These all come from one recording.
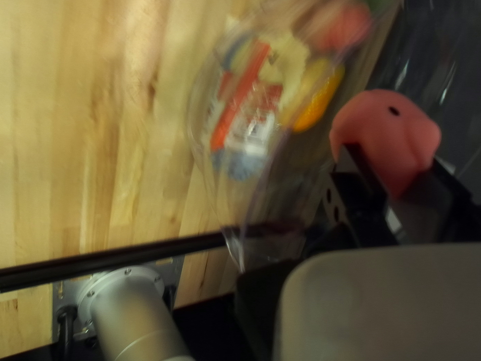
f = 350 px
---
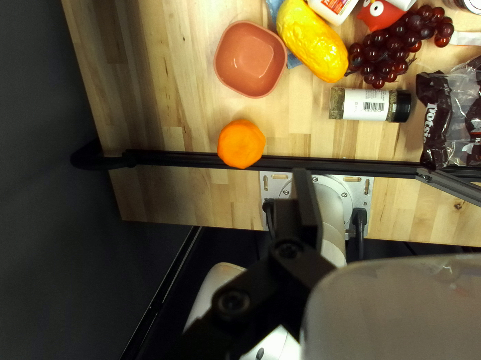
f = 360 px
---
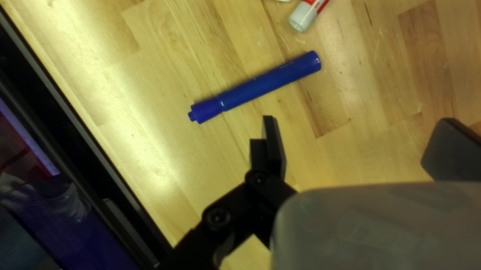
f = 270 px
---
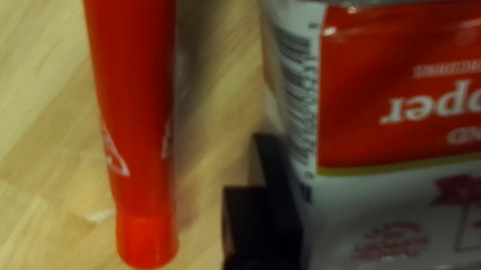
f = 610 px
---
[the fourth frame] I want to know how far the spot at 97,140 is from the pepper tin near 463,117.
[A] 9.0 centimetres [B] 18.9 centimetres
[A]
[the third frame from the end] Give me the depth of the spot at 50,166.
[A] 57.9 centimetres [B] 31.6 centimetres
[A]
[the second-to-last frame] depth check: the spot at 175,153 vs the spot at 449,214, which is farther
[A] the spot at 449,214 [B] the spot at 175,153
[B]
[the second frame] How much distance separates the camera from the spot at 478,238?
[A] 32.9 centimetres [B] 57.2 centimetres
[B]
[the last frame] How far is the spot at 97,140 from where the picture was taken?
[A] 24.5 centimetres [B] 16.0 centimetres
[B]
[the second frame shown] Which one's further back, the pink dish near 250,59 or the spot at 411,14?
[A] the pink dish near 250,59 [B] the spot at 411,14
[A]
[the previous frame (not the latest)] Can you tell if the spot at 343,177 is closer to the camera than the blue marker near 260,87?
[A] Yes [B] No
[B]
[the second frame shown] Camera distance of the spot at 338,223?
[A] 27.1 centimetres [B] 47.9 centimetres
[B]
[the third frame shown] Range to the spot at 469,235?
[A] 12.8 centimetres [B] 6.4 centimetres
[B]
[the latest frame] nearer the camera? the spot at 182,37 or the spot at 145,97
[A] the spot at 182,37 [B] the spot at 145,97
[B]
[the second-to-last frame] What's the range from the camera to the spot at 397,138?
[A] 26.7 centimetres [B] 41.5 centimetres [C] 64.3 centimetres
[A]
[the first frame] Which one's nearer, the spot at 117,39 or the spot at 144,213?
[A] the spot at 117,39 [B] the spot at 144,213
[A]
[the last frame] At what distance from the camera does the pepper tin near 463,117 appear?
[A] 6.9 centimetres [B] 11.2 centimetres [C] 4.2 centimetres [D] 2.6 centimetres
[B]
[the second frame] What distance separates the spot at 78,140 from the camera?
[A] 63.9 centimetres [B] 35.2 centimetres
[A]
